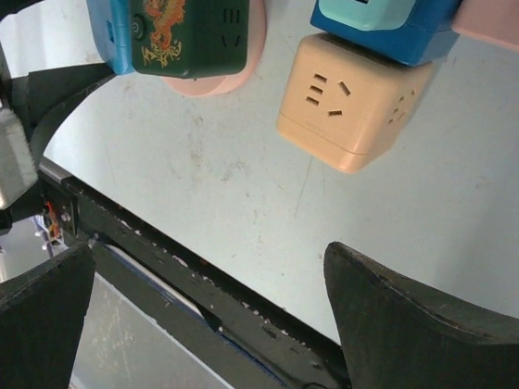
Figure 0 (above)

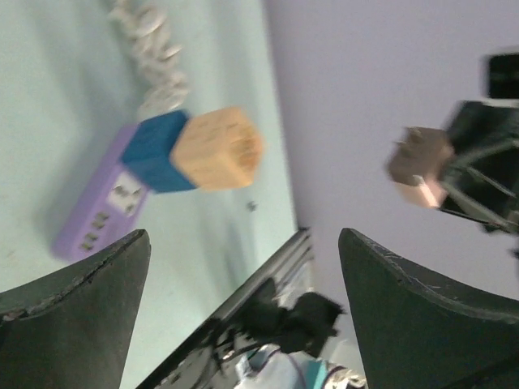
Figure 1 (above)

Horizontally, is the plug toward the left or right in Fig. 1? right
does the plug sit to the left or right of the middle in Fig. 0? right
